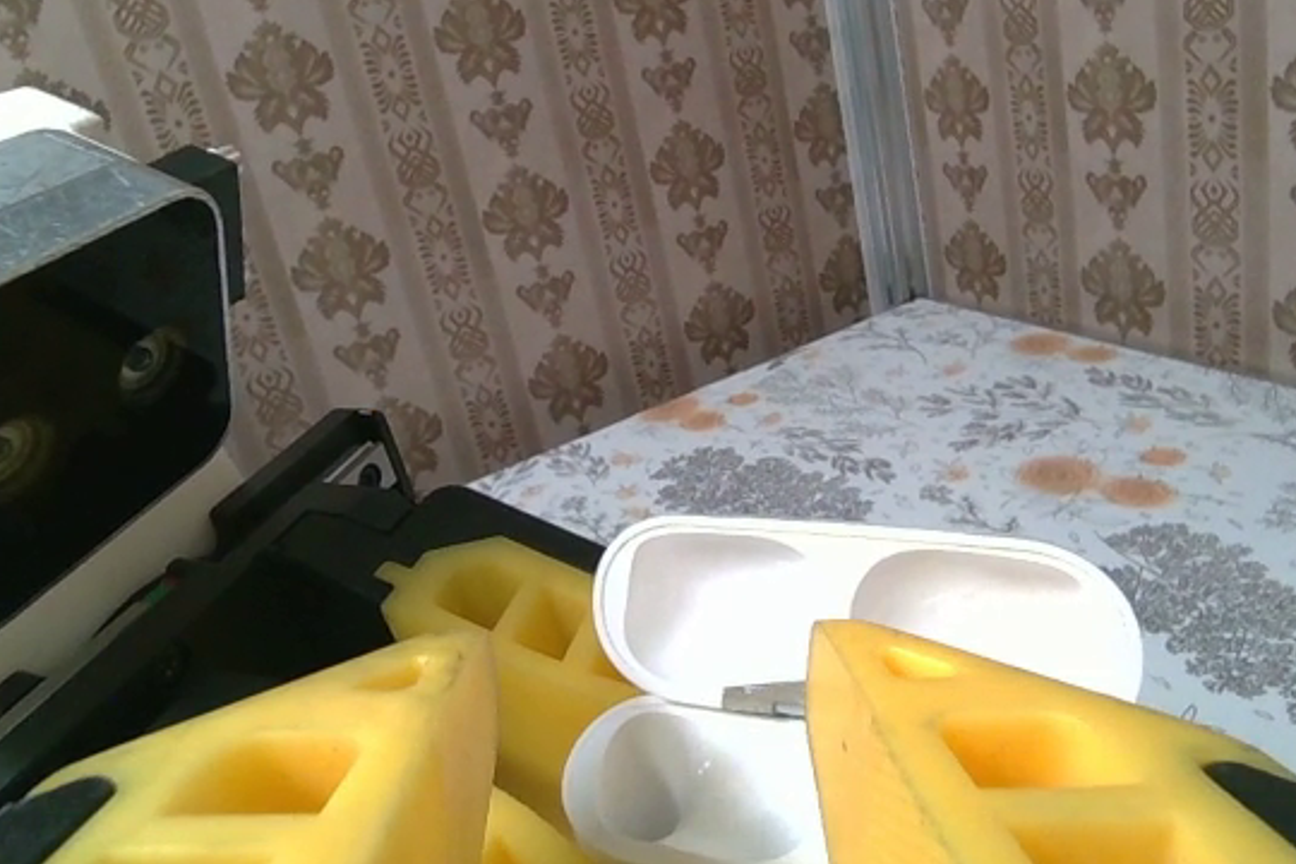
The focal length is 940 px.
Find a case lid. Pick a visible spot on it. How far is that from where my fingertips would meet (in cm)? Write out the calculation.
Where the fingertips would meet: at (654, 668), depth: about 9.3 cm
Case lid: at (709, 601), depth: about 11.1 cm
Forward = object depth - fingertip depth = 11.1 - 9.3 = 1.8 cm
Right of the fingertips: about 0.7 cm
Down from the fingertips: about -0.1 cm
Distance = sqrt(forward^2 + right^2 + down^2) = sqrt(1.8^2 + 0.7^2 + (-0.1)^2) = 1.9 cm
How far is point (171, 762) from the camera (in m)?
0.066
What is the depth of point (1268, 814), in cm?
5.8
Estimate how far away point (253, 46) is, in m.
0.612
